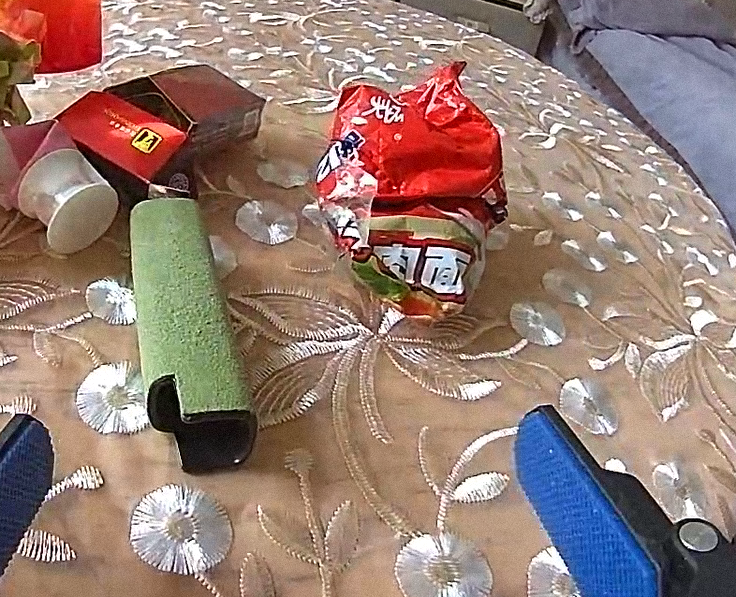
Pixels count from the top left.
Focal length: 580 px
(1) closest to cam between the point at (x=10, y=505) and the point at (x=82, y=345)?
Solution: I'd say the point at (x=10, y=505).
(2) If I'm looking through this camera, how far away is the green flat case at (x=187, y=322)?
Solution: It's 141 mm away.
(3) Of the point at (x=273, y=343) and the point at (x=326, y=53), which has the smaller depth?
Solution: The point at (x=273, y=343) is in front.
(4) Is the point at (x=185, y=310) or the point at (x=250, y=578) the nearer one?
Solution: The point at (x=250, y=578) is nearer the lens.
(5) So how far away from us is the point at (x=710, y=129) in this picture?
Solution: Around 933 mm.
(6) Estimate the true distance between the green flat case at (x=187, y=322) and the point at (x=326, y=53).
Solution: Roughly 321 mm.
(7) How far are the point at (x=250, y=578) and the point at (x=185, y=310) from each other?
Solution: Roughly 70 mm in a straight line.
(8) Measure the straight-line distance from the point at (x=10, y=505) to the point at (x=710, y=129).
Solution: Roughly 1173 mm.
